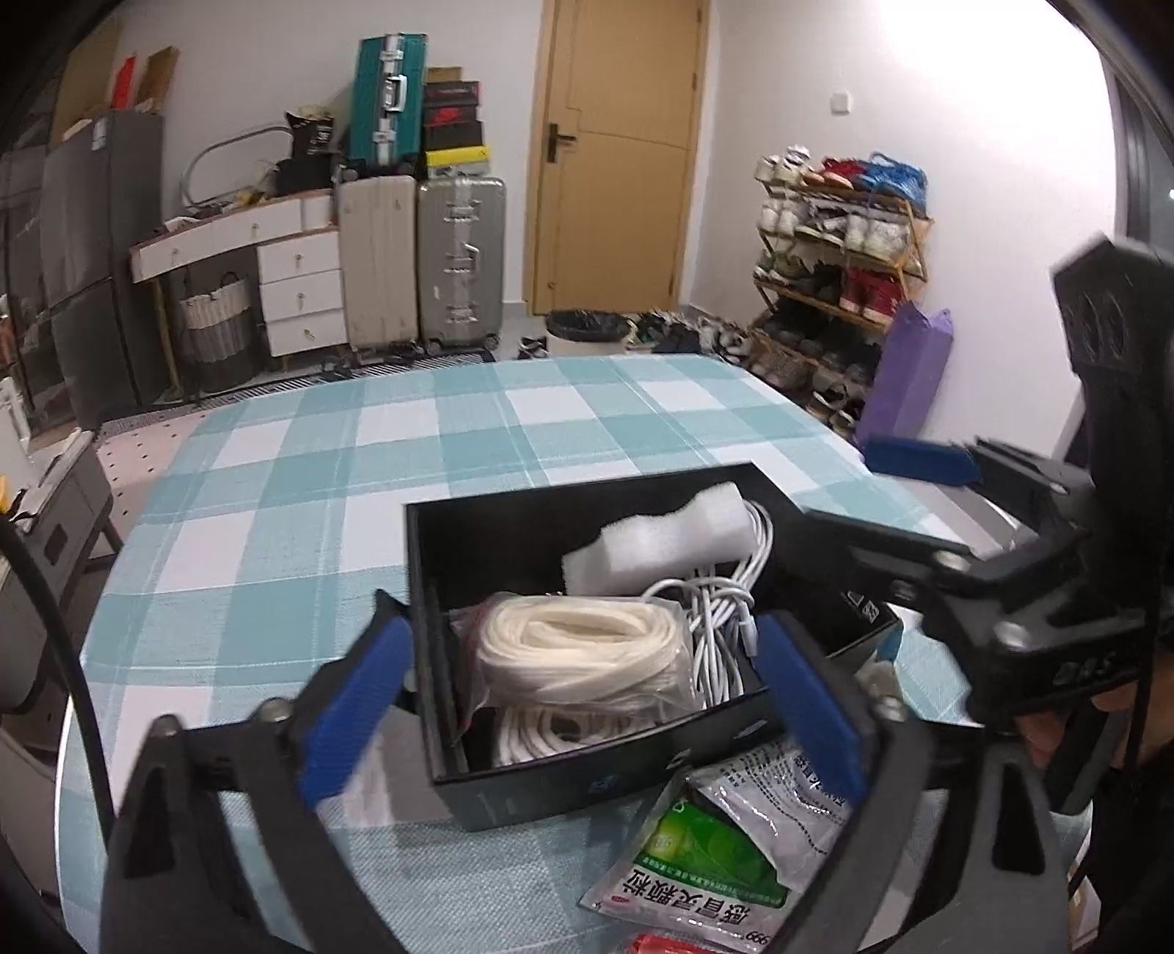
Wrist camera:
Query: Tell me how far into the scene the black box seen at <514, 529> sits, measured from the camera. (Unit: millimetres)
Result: That's 201 millimetres.
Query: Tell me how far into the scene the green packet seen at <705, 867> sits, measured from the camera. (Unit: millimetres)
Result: That's 113 millimetres.
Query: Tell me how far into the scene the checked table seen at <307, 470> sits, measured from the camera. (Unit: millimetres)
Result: That's 311 millimetres.
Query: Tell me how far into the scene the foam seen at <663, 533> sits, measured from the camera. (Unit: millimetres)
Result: That's 190 millimetres.
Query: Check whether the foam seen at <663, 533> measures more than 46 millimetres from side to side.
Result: No.
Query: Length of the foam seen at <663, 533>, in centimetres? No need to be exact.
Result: I'd put the foam seen at <663, 533> at 9 centimetres.
